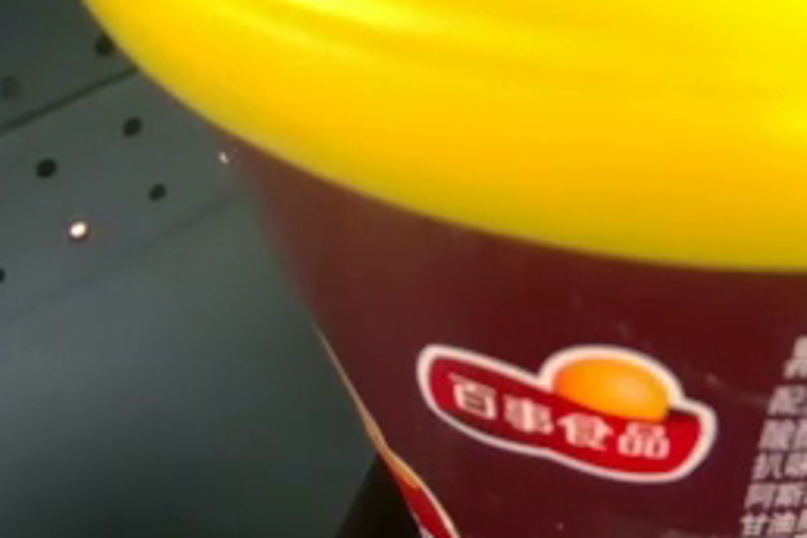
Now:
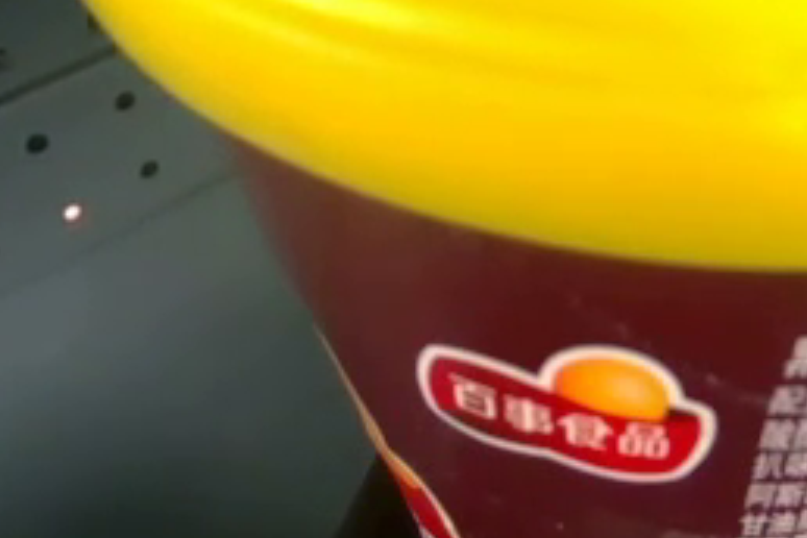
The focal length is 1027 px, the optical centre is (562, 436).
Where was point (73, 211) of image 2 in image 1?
[79, 228]
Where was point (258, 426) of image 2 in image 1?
[265, 449]
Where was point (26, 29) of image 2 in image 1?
[36, 55]
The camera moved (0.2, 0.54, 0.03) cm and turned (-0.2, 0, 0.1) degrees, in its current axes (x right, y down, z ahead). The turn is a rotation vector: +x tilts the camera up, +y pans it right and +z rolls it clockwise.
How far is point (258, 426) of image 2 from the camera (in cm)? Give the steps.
Match in image 1: (265, 449)
Lens distortion: small
Corrected for the turn = (265, 449) rotated by (0.2, 0, -0.1) degrees = (265, 446)
Disparity in y = 446 - 426 = 20 px
Pixels from centre = 446 - 436 = 10 px
Depth = (focal length * move down - pixels from centre * move ahead) / disparity = (1027 * 0.54 - 10 * 0.03) / 20 = (554.58 - 0.3) / 20 = 554.28 / 20 = 27.7 cm
